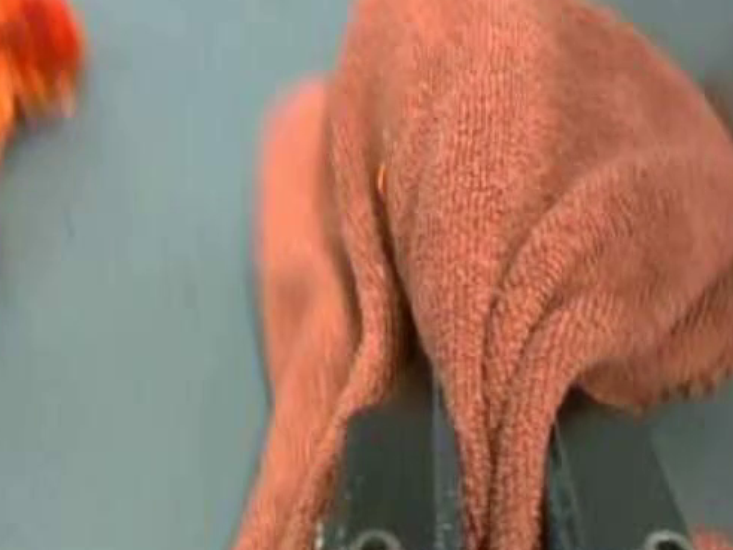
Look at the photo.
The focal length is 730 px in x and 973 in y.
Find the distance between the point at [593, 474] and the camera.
0.102 m
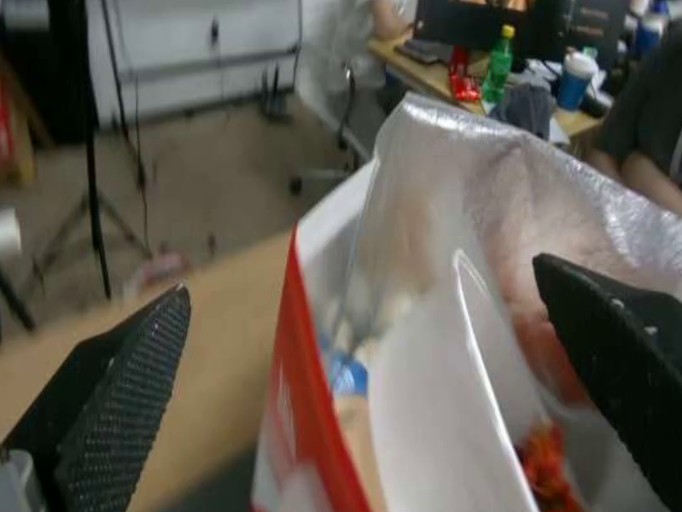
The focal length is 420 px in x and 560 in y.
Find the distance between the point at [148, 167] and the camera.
1.982 m
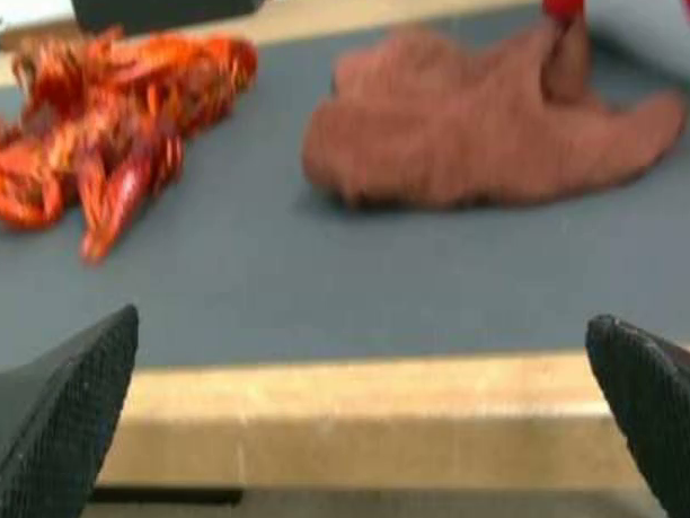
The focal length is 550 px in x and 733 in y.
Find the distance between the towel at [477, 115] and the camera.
0.261 m
